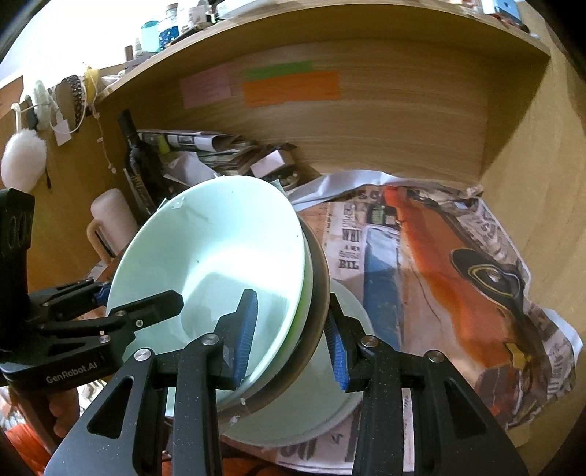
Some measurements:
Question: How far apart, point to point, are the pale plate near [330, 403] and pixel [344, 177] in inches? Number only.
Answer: 15.9

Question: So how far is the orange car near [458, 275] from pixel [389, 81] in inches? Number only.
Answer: 13.7

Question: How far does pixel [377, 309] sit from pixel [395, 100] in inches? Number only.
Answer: 14.4

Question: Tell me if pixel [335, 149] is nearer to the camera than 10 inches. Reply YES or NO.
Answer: NO.

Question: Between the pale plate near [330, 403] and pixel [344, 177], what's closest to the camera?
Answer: pale plate near [330, 403]

